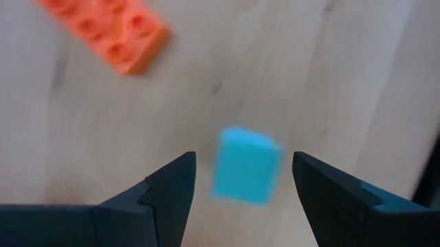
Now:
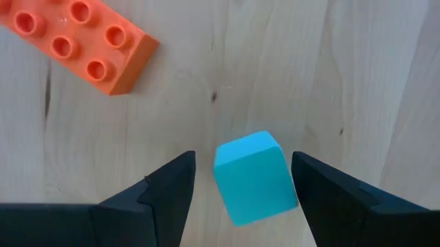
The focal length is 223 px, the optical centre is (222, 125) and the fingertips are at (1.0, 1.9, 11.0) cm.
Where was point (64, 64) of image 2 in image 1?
[87, 42]
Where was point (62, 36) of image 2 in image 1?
[91, 17]
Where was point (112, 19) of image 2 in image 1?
[138, 8]
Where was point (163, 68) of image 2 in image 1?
[172, 57]
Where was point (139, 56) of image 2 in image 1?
[155, 44]
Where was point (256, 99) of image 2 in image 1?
[253, 94]
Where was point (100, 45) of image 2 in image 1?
[122, 30]
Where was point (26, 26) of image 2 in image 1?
[56, 4]
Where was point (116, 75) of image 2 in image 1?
[132, 58]
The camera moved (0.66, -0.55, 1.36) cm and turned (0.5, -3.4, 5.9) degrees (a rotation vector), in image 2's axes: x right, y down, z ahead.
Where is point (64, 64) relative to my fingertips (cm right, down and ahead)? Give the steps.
Same point in image 1: (87, 42)
Lens distortion: small
With the camera's turn undone = (87, 42) rotated by (-0.5, 3.4, -5.9) degrees = (97, 60)
Parallax in x = 97 − 64 = 33 px
Pixels from centre = 97 − 222 = -125 px
Depth = (focal length × move right − pixels from centre × move ahead) ÷ parallax = (223 × 0.66 − (-125) × 1.36) ÷ 33 = (147.18 − (-170)) ÷ 33 = 317.18 ÷ 33 = 9.6 cm
Right of the camera = (x − centre x) × depth ÷ focal length = (64 − 222) × 9.6 ÷ 223 = -6.8 cm
Down from the camera = (y − centre y) × depth ÷ focal length = (64 − 125) × 9.6 ÷ 223 = -2.6 cm
Offset = (right, down, depth) − fingertips = (-6.8, -2.6, 9.6) − (1.0, 1.9, 11.0) = (-7.8, -4.5, -1.4) cm
Between the fingers? no
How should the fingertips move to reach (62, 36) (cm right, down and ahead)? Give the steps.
Same point in image 1: (91, 17)
Lens distortion: small
With the camera's turn undone = (91, 17) rotated by (-0.5, 3.4, -5.9) degrees = (99, 36)
Parallax in x = 99 − 62 = 37 px
Pixels from centre = 99 − 222 = -123 px
Depth = (focal length × move right − pixels from centre × move ahead) ÷ parallax = (223 × 0.66 − (-123) × 1.36) ÷ 37 = (147.18 − (-167.28)) ÷ 37 = 314.46 ÷ 37 = 8.5 cm
Right of the camera ≈ -6.2 cm
Down from the camera ≈ -3.5 cm
Offset = (right, down, depth) − fingertips = (-6.2, -3.5, 8.5) − (1.0, 1.9, 11.0) = (-7.2, -5.4, -2.5) cm
Between the fingers? no
